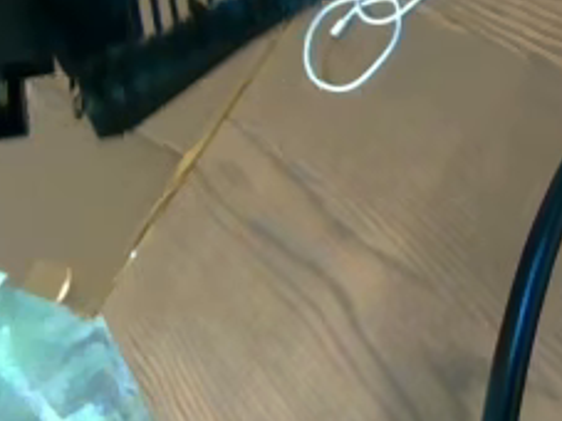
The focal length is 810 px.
From the camera's viewpoint, the closer of the spot at pixel x=464, y=271 and the spot at pixel x=293, y=246 is the spot at pixel x=464, y=271.
The range from the camera to the spot at pixel x=278, y=417 is 0.64 metres.
Between the spot at pixel x=278, y=417 and the spot at pixel x=424, y=290, the distance is 0.16 metres.
Along the camera's viewing axis, the spot at pixel x=491, y=325 is 0.51 metres out.
The depth of the spot at pixel x=516, y=23 is 0.62 metres.
